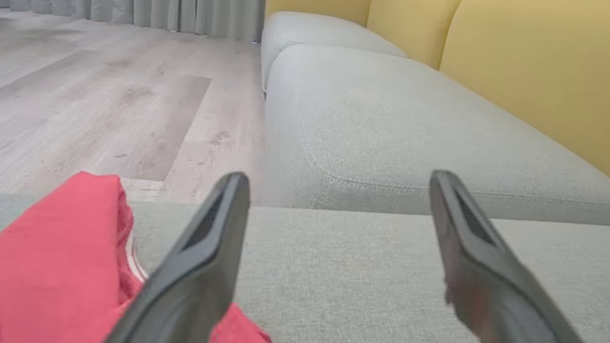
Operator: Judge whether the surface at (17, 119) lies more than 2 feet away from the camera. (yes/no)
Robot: Yes
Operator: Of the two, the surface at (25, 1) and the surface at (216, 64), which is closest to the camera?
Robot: The surface at (216, 64)
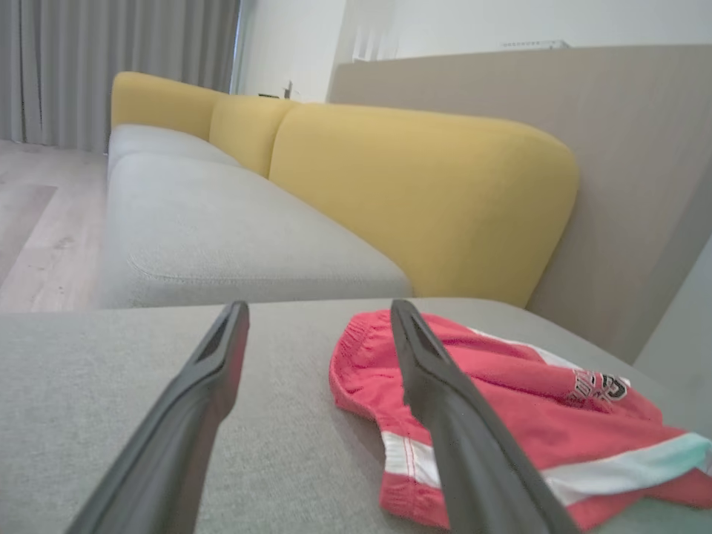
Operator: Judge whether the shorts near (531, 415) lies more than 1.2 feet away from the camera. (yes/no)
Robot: No
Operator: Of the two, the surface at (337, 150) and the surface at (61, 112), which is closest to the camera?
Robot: The surface at (337, 150)
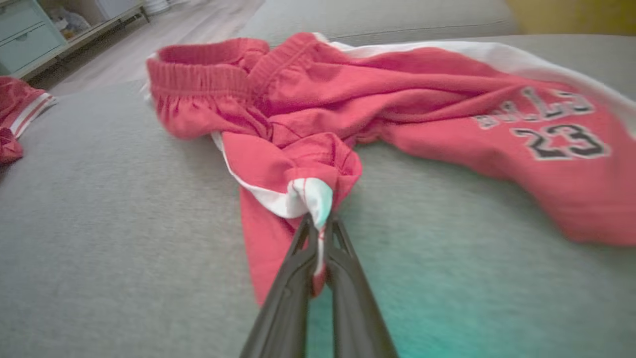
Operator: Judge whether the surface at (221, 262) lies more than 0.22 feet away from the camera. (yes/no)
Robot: Yes
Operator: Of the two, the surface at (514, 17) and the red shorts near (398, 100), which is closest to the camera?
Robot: The red shorts near (398, 100)
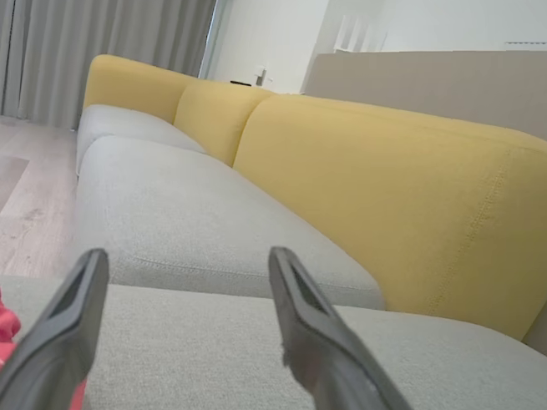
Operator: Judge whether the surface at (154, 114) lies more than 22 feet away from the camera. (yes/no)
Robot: No
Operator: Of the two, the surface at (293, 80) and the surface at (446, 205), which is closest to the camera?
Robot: The surface at (446, 205)
